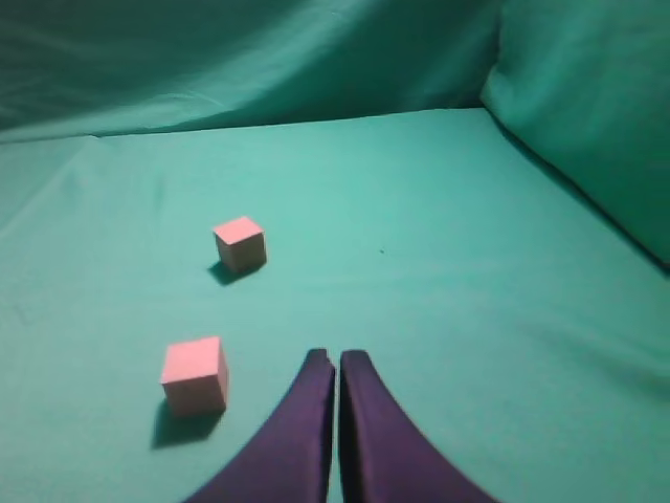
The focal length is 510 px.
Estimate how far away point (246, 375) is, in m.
0.318
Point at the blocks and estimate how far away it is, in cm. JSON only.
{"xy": [241, 243], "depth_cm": 39.9}
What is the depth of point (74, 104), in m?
0.732
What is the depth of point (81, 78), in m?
0.713
